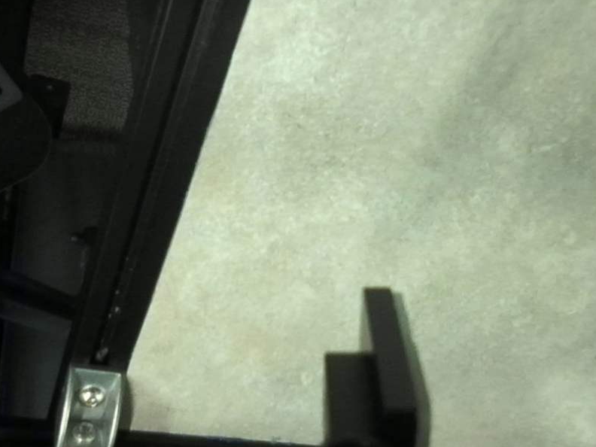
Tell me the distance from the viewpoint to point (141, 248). 0.255 metres
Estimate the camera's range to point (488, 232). 0.278 metres
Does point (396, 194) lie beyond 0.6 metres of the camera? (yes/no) No
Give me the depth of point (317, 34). 0.224 metres
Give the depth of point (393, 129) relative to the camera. 0.246 metres
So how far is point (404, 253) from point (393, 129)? 0.050 metres
